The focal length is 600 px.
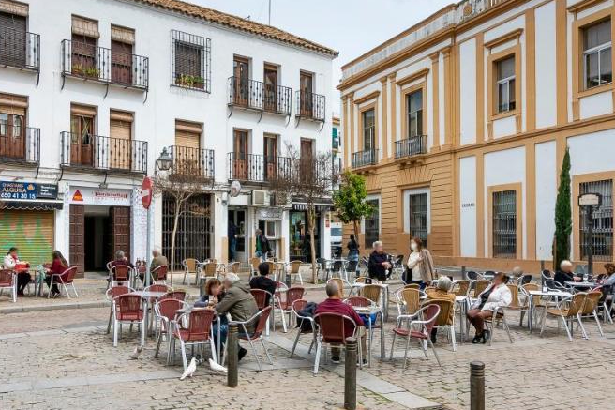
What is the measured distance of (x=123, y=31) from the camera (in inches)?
836

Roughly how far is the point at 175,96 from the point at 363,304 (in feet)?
51.8

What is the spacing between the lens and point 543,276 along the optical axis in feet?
48.0

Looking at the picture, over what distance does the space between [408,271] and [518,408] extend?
889 centimetres

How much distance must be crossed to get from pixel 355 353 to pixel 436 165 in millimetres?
21942

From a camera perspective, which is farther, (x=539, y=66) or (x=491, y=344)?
(x=539, y=66)

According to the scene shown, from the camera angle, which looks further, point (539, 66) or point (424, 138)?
point (424, 138)

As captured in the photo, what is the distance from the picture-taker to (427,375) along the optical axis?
24.9 feet

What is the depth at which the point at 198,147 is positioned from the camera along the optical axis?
2288 centimetres

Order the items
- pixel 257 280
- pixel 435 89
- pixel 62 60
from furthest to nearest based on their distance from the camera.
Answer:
pixel 435 89 → pixel 62 60 → pixel 257 280

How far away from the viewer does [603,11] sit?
20.2m

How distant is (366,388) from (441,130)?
845 inches

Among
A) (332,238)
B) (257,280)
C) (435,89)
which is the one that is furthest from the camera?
(332,238)

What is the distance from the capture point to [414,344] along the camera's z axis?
979 centimetres

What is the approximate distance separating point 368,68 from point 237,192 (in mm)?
13054

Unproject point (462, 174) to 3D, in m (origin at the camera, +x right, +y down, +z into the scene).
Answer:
(6.42, -1.27, 25.79)

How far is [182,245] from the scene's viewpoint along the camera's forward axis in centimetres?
2236

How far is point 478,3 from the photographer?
25310 mm

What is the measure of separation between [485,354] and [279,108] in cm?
1797

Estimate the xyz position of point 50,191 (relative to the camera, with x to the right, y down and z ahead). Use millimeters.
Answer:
(-8200, -424, 18578)

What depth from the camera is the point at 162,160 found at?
1475 centimetres

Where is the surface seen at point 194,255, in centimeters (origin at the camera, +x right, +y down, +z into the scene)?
(-431, 190, 2251)
